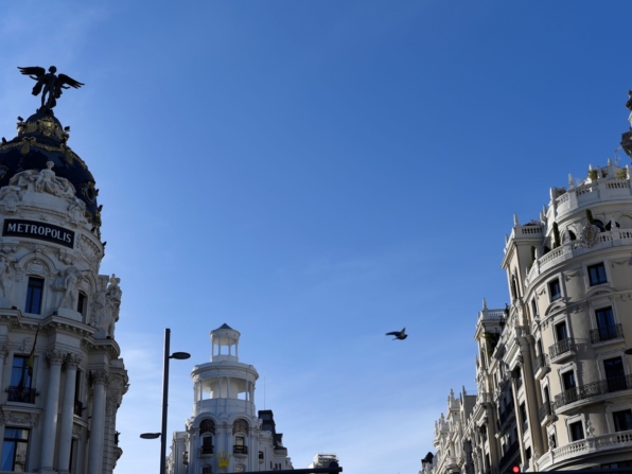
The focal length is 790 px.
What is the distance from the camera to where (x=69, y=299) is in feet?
159

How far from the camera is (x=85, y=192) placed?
54.0 m

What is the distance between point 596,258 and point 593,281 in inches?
52.8

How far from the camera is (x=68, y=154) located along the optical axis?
5489 centimetres

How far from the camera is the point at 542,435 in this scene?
47.8 m

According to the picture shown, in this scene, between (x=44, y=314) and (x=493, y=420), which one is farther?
(x=493, y=420)

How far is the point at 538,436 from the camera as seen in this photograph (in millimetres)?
47897

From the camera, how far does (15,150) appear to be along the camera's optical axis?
52701 mm

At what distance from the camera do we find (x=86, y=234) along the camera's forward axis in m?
51.8

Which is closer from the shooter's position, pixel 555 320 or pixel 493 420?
pixel 555 320

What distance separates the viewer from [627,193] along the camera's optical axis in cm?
4799

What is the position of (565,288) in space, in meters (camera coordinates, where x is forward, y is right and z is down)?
(45.83, 14.48, 3.01)

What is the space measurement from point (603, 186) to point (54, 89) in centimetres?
3906

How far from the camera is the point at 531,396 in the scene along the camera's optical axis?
48991 millimetres

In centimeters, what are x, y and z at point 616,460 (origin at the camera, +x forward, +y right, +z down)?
(4055, 1542, 1148)

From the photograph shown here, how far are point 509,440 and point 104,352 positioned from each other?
28741mm

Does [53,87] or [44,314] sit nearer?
[44,314]

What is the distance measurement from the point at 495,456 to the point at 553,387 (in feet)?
59.1

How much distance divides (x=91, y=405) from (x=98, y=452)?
312 cm

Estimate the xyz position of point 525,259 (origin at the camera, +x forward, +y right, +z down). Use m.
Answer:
(53.43, 14.15, 1.51)

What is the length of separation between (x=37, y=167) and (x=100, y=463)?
1962 cm
